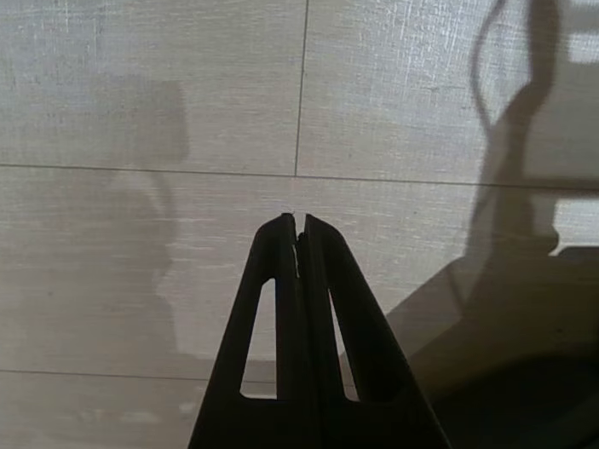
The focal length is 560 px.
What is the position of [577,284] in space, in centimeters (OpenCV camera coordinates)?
(23.6, 5.2, 49.4)

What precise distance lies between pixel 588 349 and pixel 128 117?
447 millimetres

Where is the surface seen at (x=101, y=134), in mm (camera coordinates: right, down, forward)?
(-155, -71, 425)

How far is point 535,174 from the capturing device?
0.46m

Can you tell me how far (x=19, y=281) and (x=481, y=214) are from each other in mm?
396

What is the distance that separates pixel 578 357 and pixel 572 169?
177mm

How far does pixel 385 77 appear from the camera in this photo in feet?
1.40

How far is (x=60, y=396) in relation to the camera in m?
0.50

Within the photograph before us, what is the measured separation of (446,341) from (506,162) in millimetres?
164

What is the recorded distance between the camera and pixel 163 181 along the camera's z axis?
44.0cm

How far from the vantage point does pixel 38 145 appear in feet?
1.39

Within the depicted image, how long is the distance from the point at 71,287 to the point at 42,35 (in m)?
0.20

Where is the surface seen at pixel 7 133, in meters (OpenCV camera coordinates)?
(-0.229, -0.072, 0.419)

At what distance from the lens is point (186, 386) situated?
1.659 feet

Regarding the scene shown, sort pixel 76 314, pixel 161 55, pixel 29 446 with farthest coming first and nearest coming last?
pixel 29 446 → pixel 76 314 → pixel 161 55

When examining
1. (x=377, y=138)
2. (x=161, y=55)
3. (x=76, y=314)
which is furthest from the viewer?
(x=76, y=314)

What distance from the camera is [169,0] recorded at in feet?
1.30

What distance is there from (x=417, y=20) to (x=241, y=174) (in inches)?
6.68

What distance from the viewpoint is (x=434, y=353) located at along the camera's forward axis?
508 millimetres

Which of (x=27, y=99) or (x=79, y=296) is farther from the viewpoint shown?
(x=79, y=296)

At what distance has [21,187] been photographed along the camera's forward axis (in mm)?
434

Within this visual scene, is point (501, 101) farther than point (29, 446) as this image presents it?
No
